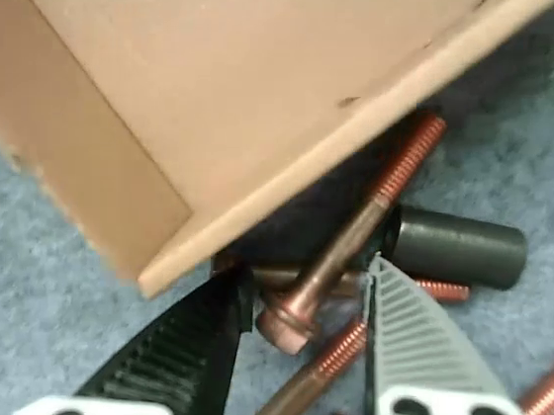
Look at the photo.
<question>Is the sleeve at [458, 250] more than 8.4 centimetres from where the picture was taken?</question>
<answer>yes</answer>
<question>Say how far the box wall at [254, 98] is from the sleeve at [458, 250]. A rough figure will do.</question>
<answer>7 centimetres</answer>
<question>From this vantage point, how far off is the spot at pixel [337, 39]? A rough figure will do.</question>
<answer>12 centimetres</answer>
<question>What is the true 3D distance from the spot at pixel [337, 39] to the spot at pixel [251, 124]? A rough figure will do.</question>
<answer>3 centimetres</answer>
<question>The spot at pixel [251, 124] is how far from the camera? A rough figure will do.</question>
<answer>13 centimetres</answer>
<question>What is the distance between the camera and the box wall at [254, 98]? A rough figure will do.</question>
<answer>13 centimetres</answer>
